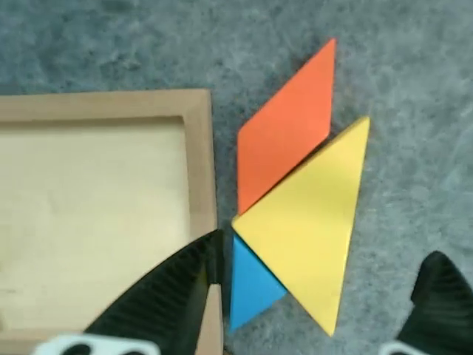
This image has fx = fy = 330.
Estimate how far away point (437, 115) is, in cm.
13.0
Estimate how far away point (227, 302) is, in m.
0.156
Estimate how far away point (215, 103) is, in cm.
13.6
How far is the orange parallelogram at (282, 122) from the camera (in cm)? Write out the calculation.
True size ~ 2.5 cm
Opposite edges: (264, 104), (311, 151)
Size in the image = sqrt((311 - 264)**2 + (151 - 104)**2) = 66 px
Distance = focal length * true size / size in the image = 330 * 2.5 / 66 = 12.5 cm
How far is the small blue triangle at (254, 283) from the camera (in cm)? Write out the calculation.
True size ~ 2.1 cm
Opposite edges: (231, 283), (280, 285)
Size in the image = sqrt((280 - 231)**2 + (285 - 283)**2) = 49 px
Distance = focal length * true size / size in the image = 330 * 2.1 / 49 = 14.1 cm
